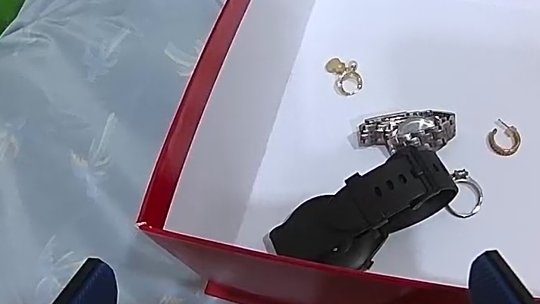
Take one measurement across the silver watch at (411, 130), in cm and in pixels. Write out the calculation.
Real span ≈ 5.3 cm
Endpoints: (357, 133), (455, 129)
Apparent span = √((455 - 357)² + (133 - 129)²) = 98 px
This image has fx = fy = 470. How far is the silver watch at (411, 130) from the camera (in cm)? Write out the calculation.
Depth = focal length · real span / apparent span = 470 · 5.3 / 98 = 25.4 cm
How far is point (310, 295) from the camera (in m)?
0.171
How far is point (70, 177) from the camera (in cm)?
27.9
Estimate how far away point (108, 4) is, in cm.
36.3
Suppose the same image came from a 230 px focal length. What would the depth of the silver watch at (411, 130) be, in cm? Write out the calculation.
Depth = focal length · real span / apparent span = 230 · 5.3 / 98 = 12.4 cm
